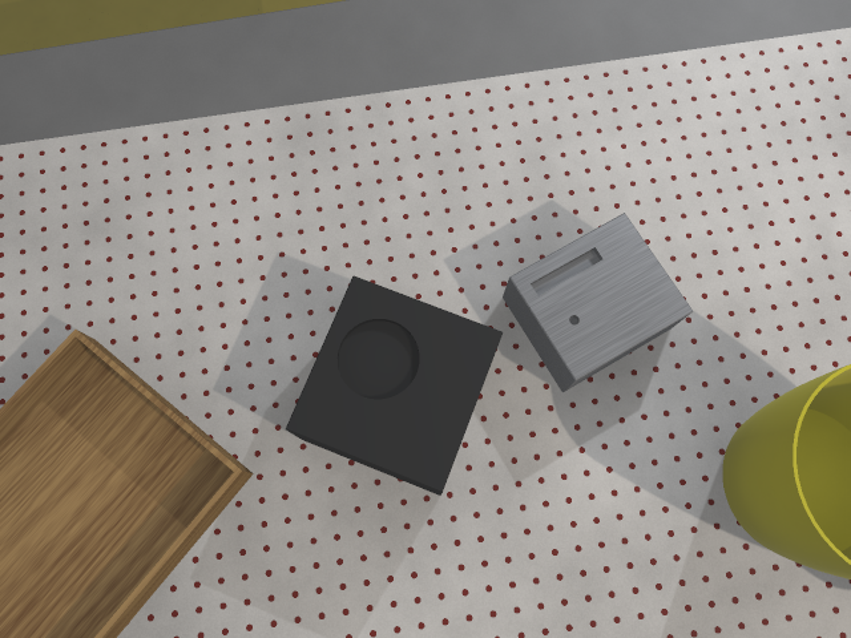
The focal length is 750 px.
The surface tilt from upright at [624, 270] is 90 degrees.
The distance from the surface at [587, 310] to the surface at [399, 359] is 8 centimetres.
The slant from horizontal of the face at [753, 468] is 87 degrees.
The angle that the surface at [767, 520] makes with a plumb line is 4 degrees.
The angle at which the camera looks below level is 75 degrees.
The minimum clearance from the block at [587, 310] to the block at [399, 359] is 2 centimetres.
